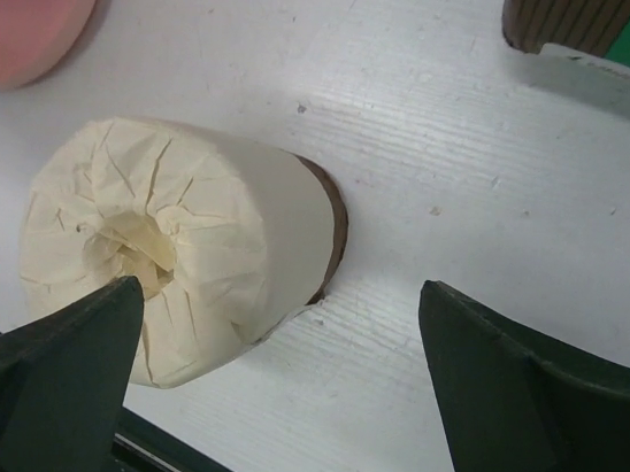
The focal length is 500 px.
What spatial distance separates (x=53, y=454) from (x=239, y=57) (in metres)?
0.251

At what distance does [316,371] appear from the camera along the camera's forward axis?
290mm

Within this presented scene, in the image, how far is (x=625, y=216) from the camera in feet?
0.790

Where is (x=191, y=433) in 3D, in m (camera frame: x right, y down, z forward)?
(-0.079, 0.126, 0.317)

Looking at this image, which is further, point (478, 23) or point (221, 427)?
point (221, 427)

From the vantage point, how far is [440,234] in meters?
0.266

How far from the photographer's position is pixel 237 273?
0.176 metres

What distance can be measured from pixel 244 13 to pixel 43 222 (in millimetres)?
171

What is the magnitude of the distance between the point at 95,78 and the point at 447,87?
0.226 meters

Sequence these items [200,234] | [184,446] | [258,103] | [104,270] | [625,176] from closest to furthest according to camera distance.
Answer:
[200,234] → [104,270] → [625,176] → [258,103] → [184,446]

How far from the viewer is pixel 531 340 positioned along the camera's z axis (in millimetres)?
99

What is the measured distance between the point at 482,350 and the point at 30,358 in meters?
0.085

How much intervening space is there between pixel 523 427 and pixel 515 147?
0.637ft

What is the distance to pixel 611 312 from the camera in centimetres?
24.5

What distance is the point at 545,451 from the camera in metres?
0.080

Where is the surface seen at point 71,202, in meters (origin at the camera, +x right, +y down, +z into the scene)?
(-0.097, -0.013, 0.194)

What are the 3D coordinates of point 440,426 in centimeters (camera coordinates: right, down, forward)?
(6.7, 10.2, 27.1)

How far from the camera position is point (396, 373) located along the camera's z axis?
0.907ft

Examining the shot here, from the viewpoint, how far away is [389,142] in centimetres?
27.1

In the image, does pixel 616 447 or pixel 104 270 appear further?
pixel 104 270

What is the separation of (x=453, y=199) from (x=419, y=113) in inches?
1.93

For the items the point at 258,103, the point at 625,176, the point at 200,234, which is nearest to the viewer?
the point at 200,234
